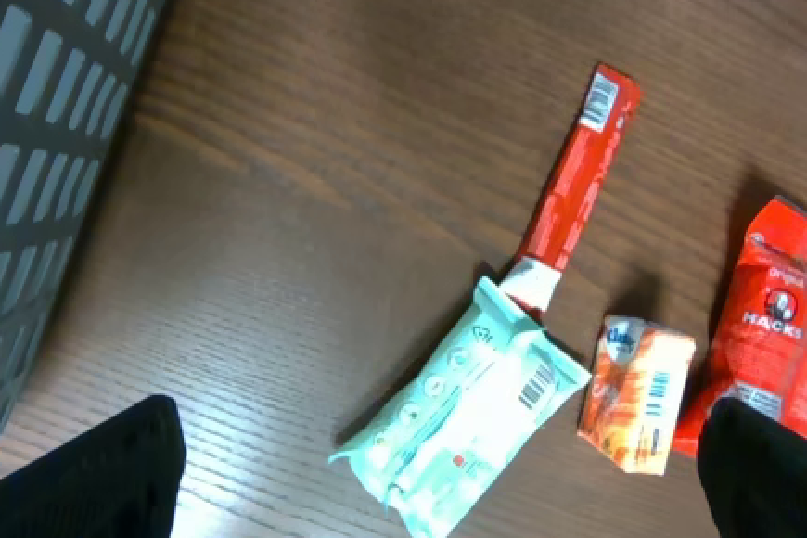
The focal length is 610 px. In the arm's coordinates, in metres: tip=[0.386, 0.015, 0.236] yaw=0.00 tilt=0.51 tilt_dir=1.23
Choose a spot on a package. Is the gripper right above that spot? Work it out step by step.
Package: at (796, 312)
Going straight down, the gripper lands at: (353, 288)
Gap right in the image ≈ 0.242 m
Gap up in the image ≈ -0.012 m
Image right, in the arm's axes = (cos(yaw), sin(yaw)) = (cos(0.00), sin(0.00)) = (1.000, 0.000)
Image up, in the arm's axes = (-sin(yaw), cos(yaw)) = (0.000, 1.000)
Move = gap right × image right + gap up × image up = 0.242 × (1.000, 0.000) + (-0.012) × (0.000, 1.000) = (0.242, -0.012) m
New position = tip + move = (0.386, 0.015) + (0.242, -0.012) = (0.628, 0.003) m
Length of the move = √(0.242² + (-0.012)²) = 0.242 m
Lined up (within 0.02 m)? 0.242 ≥ 0.02, so no
